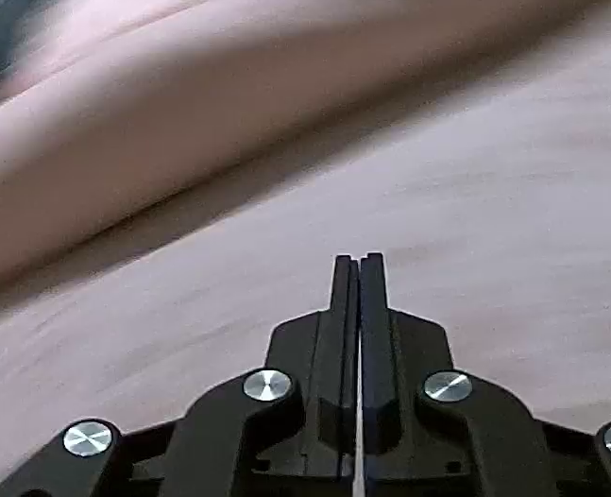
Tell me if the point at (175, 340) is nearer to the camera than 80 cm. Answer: yes
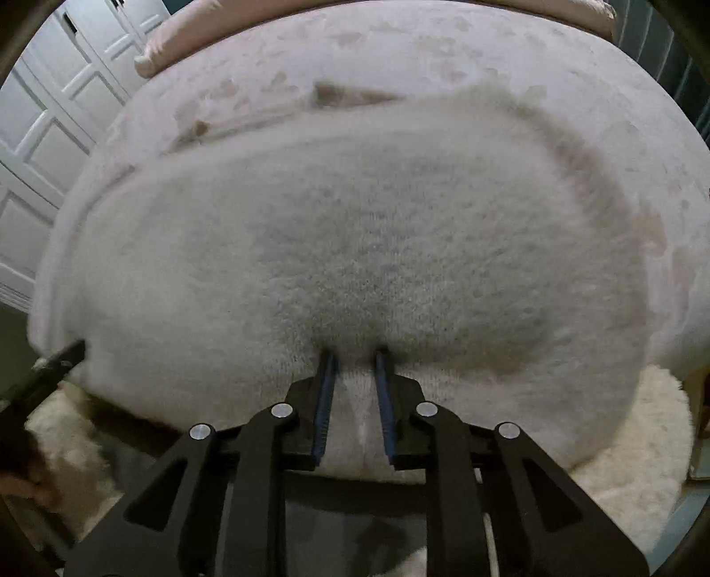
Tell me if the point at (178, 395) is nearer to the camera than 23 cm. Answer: yes
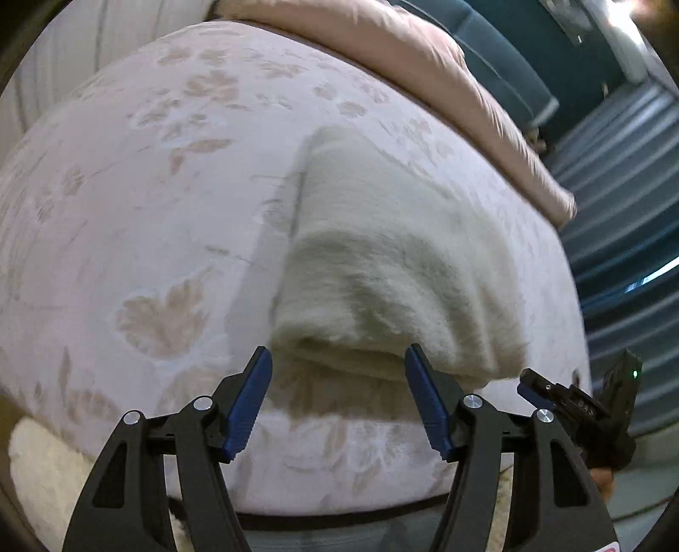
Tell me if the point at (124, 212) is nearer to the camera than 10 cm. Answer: no
